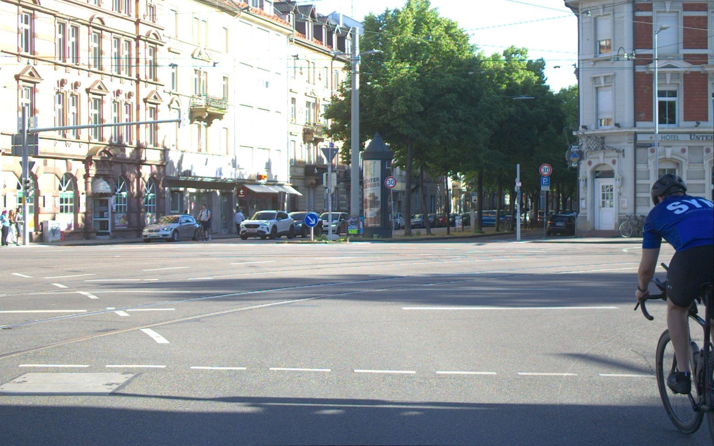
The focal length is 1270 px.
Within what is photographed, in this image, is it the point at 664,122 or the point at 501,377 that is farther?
the point at 664,122

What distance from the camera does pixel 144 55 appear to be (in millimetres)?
73061

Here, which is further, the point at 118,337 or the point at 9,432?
the point at 118,337

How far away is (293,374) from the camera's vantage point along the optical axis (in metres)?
10.7

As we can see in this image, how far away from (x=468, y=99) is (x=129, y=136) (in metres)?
19.1

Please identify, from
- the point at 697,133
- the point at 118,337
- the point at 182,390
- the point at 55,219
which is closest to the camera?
the point at 182,390

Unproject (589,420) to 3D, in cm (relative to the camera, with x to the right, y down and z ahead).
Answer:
(163, 139, 884)

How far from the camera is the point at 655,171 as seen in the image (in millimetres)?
57513

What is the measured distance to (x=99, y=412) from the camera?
861 cm

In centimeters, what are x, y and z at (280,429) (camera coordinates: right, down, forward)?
(-48, 135, 817)

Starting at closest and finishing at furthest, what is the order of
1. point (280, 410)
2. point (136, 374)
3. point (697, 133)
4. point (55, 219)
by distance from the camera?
point (280, 410) < point (136, 374) < point (697, 133) < point (55, 219)

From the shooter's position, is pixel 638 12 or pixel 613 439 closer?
pixel 613 439

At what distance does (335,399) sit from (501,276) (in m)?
14.5

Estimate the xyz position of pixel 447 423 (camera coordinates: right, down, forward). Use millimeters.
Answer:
(625, 1369, 8574)

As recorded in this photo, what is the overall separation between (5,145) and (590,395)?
170 ft

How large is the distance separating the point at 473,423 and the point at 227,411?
1692 mm

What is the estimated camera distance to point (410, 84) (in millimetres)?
66209

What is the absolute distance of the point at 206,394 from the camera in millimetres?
9617

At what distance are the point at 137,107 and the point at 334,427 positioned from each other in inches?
2584

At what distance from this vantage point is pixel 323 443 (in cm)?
789

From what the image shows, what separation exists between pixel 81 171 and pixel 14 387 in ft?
190

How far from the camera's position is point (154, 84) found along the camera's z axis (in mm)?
73690

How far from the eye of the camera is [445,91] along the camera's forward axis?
224ft
